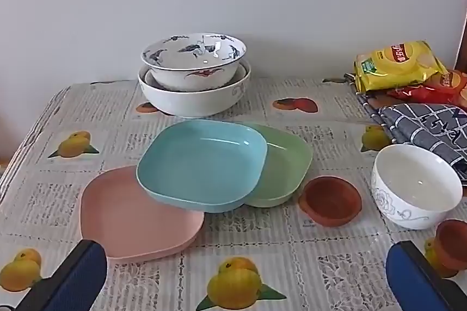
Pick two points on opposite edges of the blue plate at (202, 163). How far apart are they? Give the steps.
True span ≈ 14.2 cm
Edge pixels: (144, 154), (261, 174)
Span in pixels = sqrt((261 - 144)^2 + (174 - 154)^2) = 119 px
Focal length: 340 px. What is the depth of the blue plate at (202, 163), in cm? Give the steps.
Distance from the camera = focal length * true span / span in pixels = 340 * 14.2 / 119 = 40.6 cm
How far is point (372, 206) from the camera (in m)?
0.408
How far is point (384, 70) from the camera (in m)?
0.594
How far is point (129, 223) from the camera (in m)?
0.365
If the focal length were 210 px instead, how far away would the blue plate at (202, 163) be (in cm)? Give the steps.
Distance from the camera = focal length * true span / span in pixels = 210 * 14.2 / 119 = 25.1 cm
